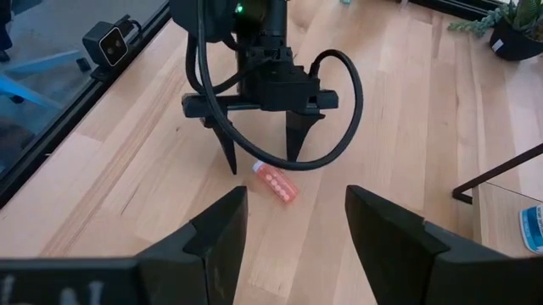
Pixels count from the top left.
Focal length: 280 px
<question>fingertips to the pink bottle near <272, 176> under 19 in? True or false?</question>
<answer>True.</answer>
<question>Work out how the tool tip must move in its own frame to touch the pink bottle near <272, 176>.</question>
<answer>Left by 0.3 in, then down by 4.0 in, then forward by 9.0 in.</answer>
